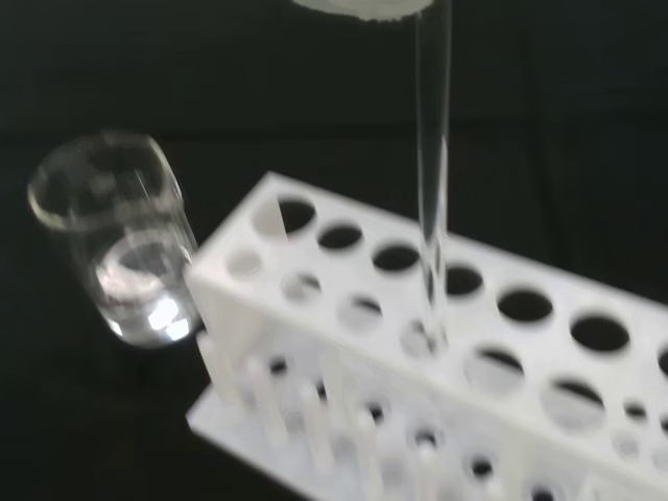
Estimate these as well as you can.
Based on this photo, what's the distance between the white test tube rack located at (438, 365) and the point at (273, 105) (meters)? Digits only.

0.328

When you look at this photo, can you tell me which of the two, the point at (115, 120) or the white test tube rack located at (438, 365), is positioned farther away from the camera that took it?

point at (115, 120)

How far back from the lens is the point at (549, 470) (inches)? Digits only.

11.5

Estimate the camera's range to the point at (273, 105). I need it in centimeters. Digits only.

51.1

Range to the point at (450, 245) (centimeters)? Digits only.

27.8

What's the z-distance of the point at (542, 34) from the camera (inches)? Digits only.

21.2

